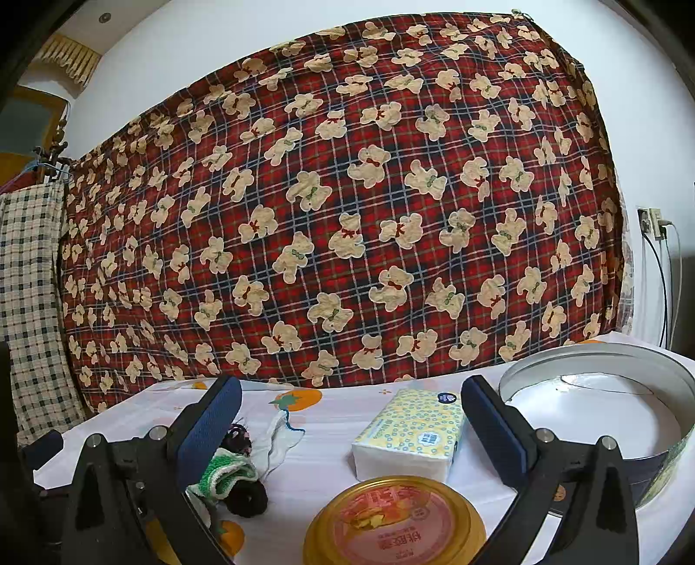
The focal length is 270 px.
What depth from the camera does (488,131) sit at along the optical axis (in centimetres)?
37.5

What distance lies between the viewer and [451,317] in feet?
1.465

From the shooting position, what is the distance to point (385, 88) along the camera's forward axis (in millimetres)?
379

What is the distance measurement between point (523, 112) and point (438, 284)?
0.413 metres

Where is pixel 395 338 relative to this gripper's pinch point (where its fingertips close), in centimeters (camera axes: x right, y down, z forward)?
(7.8, 3.1, 33.0)

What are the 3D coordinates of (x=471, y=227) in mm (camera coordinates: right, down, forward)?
(204, -123, 408)

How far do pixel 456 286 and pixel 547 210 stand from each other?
0.825 feet

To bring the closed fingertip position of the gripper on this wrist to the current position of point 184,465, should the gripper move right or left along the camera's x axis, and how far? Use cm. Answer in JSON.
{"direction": "left", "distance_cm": 5.1}

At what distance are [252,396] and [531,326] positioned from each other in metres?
0.568

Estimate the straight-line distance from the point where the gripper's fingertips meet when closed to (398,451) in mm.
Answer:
124

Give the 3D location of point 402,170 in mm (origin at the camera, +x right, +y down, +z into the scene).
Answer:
(87, -218, 408)

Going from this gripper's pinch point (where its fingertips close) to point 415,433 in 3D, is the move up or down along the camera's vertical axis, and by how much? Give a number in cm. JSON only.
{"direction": "down", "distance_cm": 8.6}

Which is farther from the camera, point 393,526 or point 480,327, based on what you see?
point 480,327

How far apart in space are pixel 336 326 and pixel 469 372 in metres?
0.264

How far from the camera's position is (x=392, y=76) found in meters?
0.383

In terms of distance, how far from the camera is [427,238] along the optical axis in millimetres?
413

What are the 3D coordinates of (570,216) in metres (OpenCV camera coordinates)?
(0.459, -0.173, 0.396)

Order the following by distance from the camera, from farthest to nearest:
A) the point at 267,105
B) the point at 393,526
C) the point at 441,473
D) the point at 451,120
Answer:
the point at 267,105 → the point at 451,120 → the point at 441,473 → the point at 393,526

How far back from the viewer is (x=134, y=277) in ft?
1.585

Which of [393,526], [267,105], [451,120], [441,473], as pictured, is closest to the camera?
[393,526]

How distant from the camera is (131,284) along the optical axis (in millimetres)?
487

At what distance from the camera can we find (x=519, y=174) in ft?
1.249

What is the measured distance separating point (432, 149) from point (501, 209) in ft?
0.529

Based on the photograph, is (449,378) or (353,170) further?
(449,378)

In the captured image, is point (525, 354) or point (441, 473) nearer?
point (441, 473)

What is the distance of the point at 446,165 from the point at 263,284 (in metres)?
0.382

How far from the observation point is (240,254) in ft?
1.467
